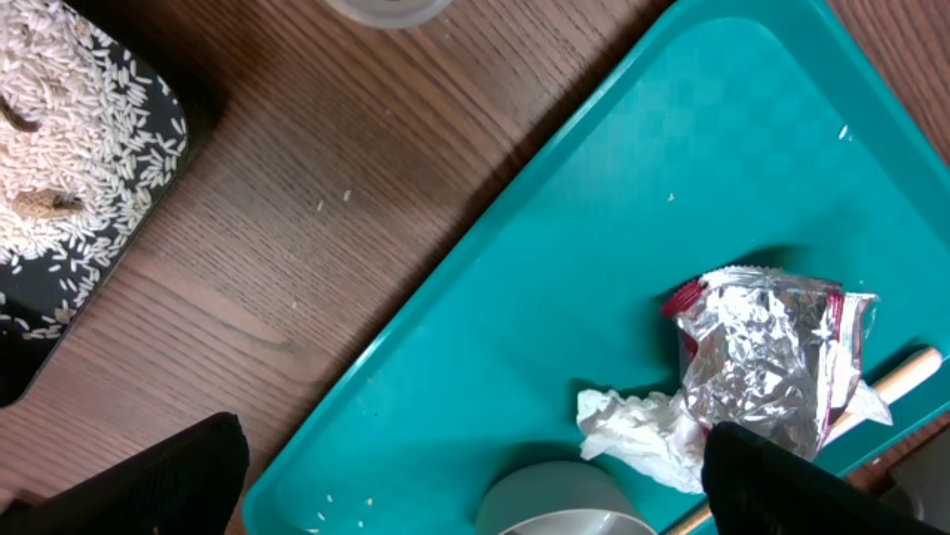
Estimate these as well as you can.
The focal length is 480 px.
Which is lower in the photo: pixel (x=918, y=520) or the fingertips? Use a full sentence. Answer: In the photo, pixel (x=918, y=520) appears lower than the fingertips.
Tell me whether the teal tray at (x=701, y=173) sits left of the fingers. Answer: no
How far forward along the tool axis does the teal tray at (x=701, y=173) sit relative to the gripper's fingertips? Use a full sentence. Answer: The axial distance from the jaws to the teal tray at (x=701, y=173) is 155 millimeters.
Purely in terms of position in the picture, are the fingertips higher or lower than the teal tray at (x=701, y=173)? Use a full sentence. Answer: The fingertips are lower in the picture.
